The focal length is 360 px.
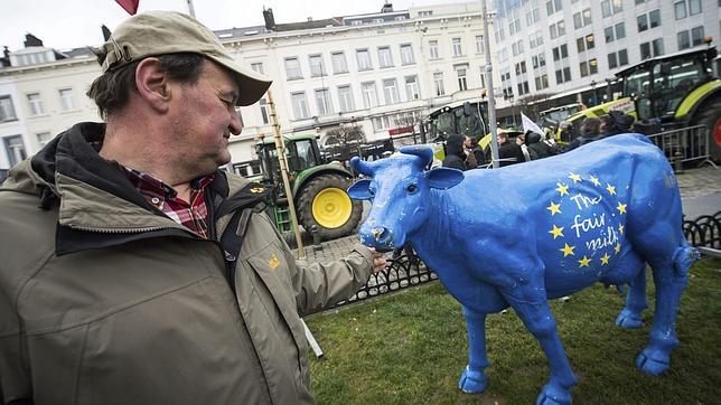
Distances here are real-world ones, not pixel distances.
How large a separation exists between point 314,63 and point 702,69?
2531 cm

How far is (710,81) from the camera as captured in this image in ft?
32.1

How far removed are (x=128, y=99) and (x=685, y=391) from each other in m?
3.89

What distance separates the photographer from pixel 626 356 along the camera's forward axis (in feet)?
10.2

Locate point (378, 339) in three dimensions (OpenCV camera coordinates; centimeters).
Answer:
(20, 149, 390)

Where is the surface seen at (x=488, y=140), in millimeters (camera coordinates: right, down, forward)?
(3767, -1826, 10586)

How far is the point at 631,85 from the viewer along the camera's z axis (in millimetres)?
11609

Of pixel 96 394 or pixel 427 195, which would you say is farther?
pixel 427 195

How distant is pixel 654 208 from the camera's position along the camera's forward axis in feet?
8.45

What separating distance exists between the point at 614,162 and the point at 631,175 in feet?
0.49

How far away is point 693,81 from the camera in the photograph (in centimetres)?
997

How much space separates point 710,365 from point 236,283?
369 centimetres

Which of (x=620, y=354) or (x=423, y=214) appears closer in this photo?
(x=423, y=214)

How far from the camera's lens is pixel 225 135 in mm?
1462

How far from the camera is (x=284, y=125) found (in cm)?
2939

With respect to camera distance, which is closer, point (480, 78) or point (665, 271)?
point (665, 271)

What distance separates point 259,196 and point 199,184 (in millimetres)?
251

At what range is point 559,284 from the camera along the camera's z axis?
8.07 ft

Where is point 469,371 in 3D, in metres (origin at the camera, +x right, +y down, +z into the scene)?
(0.90, 1.40, 2.96)

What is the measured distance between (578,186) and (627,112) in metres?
13.1

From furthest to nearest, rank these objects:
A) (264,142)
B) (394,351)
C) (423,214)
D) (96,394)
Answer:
(264,142)
(394,351)
(423,214)
(96,394)

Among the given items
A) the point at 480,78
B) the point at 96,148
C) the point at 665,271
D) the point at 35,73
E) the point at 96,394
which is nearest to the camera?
the point at 96,394

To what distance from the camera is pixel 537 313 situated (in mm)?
2312
